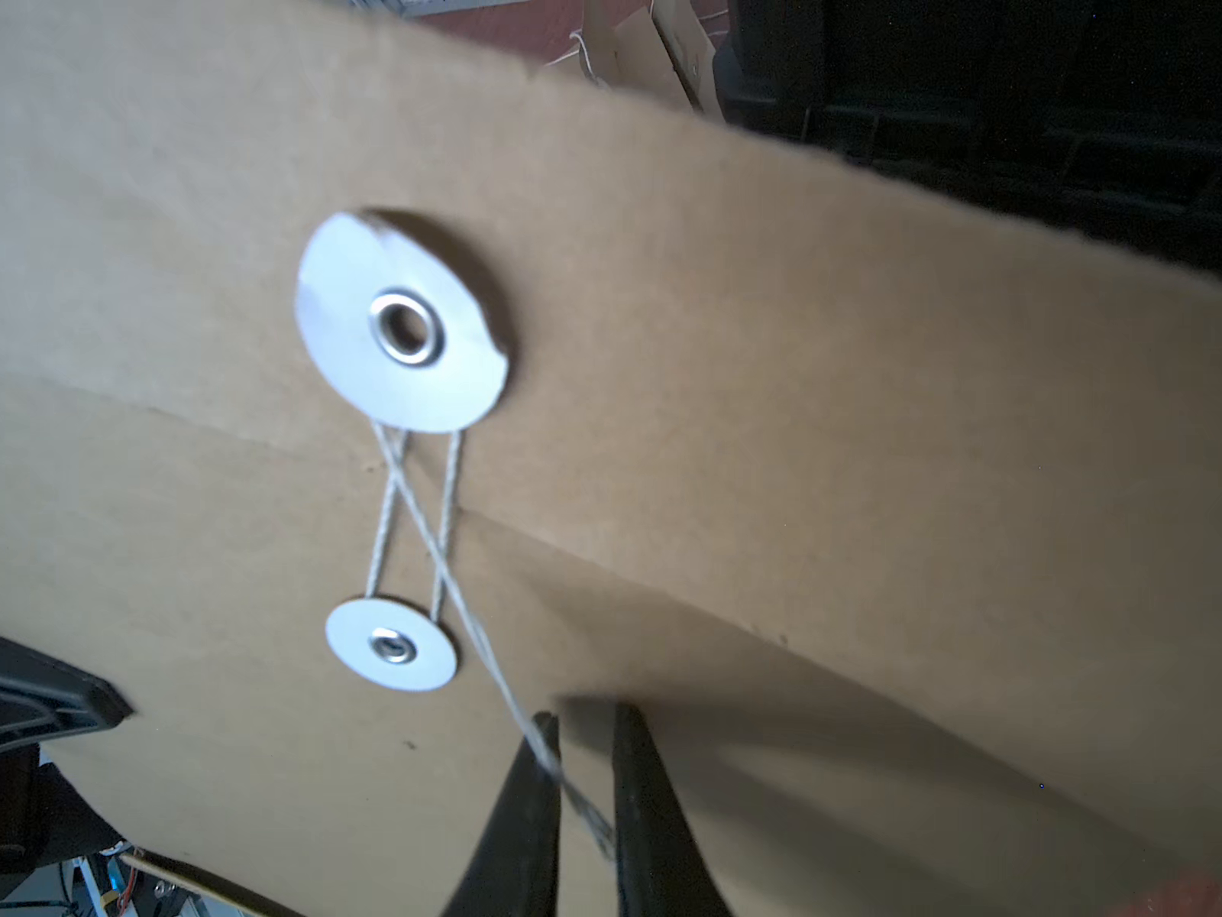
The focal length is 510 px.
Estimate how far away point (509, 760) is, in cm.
11.3
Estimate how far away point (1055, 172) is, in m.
0.163
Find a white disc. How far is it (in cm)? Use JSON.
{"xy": [374, 628], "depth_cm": 9.5}
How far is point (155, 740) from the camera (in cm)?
14.6
